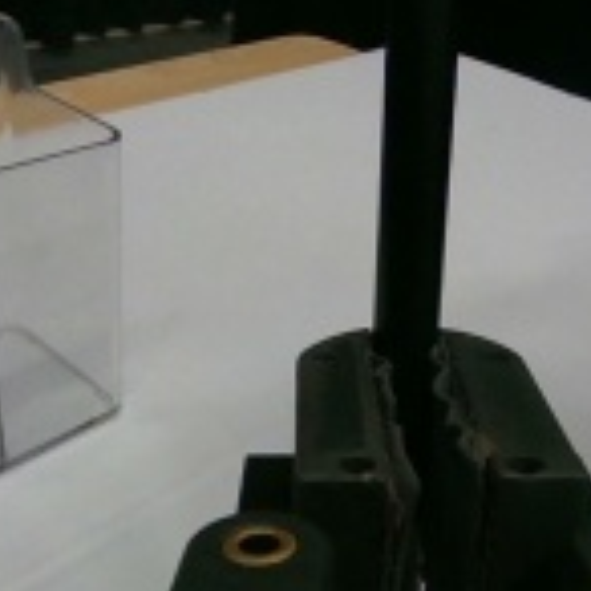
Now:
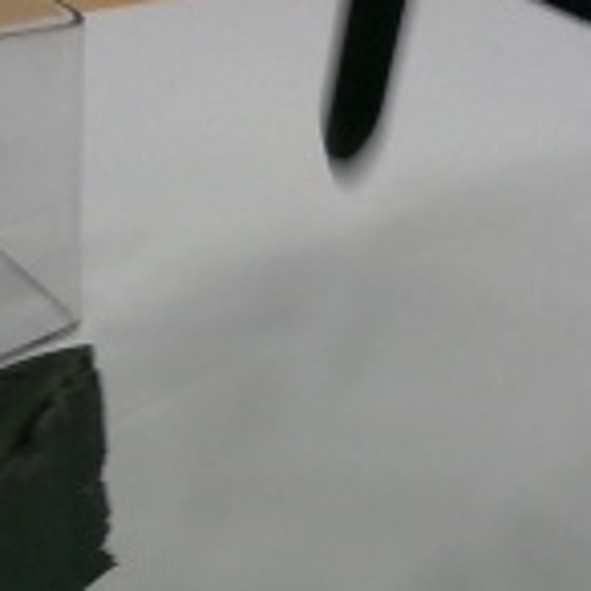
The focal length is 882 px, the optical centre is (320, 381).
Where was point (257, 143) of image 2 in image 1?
[275, 228]
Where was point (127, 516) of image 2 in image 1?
hidden
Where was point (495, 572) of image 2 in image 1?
out of view
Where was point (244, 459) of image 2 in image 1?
hidden
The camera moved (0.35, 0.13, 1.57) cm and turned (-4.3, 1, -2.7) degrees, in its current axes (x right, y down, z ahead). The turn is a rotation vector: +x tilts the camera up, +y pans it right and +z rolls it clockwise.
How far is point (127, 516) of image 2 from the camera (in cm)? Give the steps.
Same point in image 1: hidden, so can't triangulate
Depth: about 20.2 cm
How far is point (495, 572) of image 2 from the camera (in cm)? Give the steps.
Same point in image 1: out of view, so can't triangulate
Depth: about 20.7 cm
